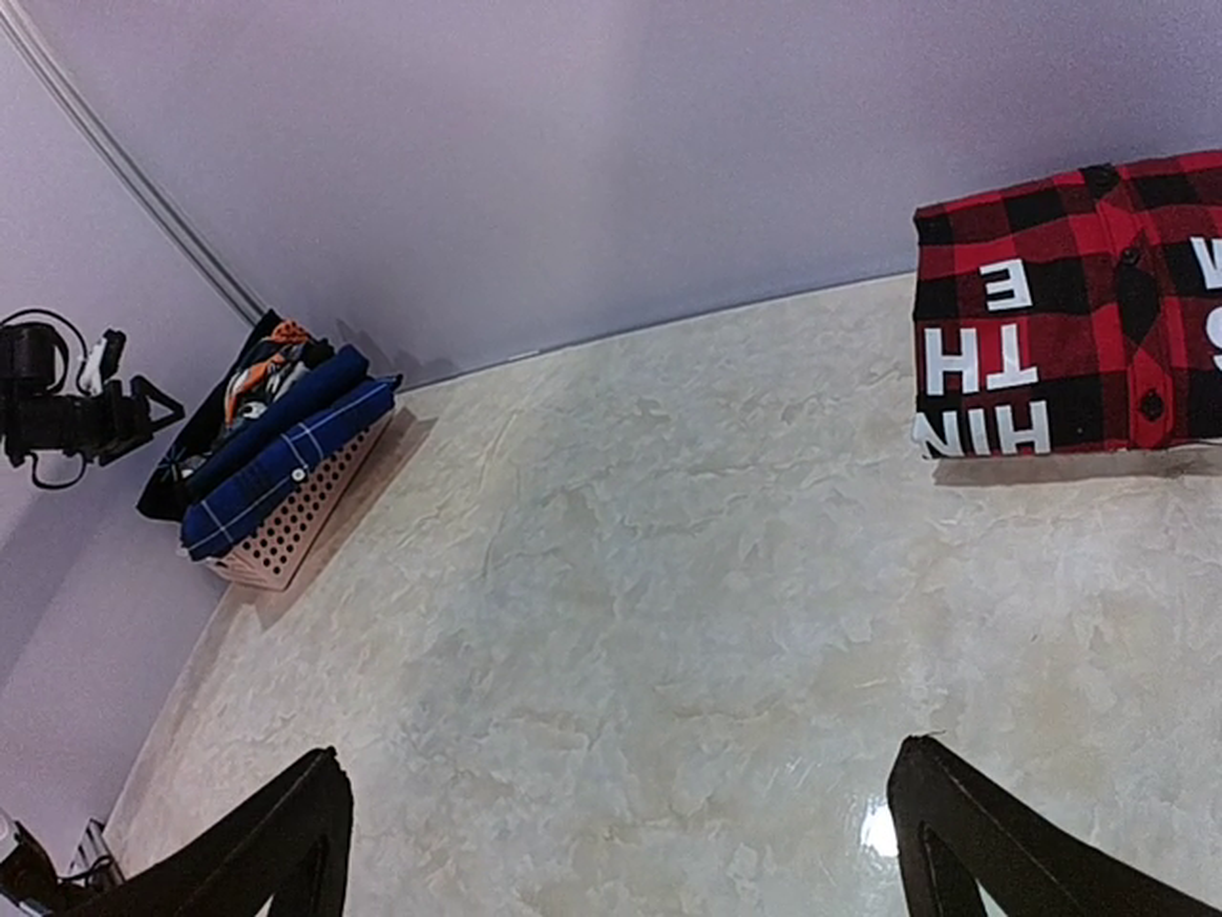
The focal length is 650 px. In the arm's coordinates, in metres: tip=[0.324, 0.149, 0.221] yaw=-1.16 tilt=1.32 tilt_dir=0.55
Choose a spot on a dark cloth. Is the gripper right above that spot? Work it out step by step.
Dark cloth: at (1100, 362)
Where the gripper would land: (872, 907)
Error right in the image: about 0.191 m
Error up in the image: about 0.185 m
Image right, in the arm's axes = (cos(yaw), sin(yaw)) = (cos(-1.16), sin(-1.16)) = (0.399, -0.917)
Image up, in the arm's axes = (-sin(yaw), cos(yaw)) = (0.917, 0.399)
Move = error right * image right + error up * image up = 0.191 * (0.399, -0.917) + 0.185 * (0.917, 0.399) = (0.246, -0.101) m
Target = tip + move = (0.324, 0.149) + (0.246, -0.101) = (0.570, 0.048) m
Distance to move = sqrt(0.246^2 + (-0.101)^2) = 0.266 m
Lined up (within 0.02 m)? 0.266 >= 0.02, so no
